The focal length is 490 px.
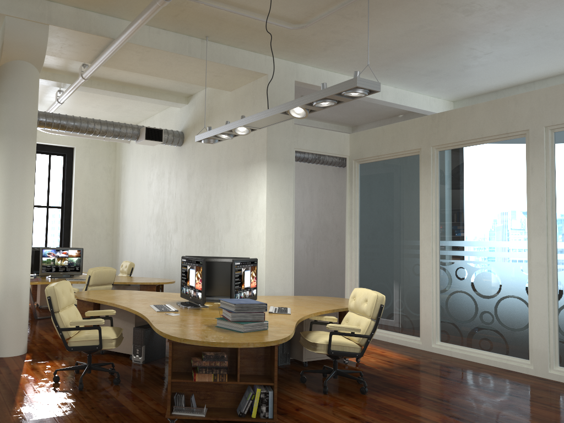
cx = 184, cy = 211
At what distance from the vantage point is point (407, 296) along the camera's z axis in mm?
7406

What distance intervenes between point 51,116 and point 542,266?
7.70 meters

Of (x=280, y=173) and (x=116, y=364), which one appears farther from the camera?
(x=280, y=173)

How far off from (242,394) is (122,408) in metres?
1.06

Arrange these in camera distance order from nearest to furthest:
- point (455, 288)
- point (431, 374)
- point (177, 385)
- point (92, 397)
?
point (177, 385) → point (92, 397) → point (431, 374) → point (455, 288)

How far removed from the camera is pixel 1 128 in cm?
615

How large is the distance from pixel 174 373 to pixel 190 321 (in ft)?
1.78

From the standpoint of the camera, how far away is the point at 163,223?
1081 cm

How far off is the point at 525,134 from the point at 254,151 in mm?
3606

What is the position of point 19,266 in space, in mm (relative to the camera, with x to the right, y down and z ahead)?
(-2062, 685, 6109)

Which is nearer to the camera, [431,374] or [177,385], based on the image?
[177,385]

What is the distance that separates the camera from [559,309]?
5.63 metres

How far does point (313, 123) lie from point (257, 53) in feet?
14.8

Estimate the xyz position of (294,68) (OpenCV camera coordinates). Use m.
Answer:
(1.80, -2.33, 7.97)

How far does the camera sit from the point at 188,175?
9.90 metres

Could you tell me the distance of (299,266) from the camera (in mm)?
13703

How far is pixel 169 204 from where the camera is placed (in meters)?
10.6

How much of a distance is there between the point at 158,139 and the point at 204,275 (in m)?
4.89

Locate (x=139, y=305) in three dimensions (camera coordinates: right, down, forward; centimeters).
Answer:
(-51, 105, 545)

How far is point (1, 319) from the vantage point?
599 cm

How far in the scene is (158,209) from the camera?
1106cm

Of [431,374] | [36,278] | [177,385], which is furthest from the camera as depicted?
[36,278]

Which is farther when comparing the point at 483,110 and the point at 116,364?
the point at 483,110
